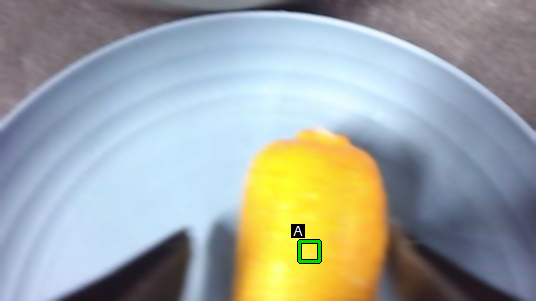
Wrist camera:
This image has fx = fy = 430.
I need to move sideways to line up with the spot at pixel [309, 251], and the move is 4 millimetres to the right.
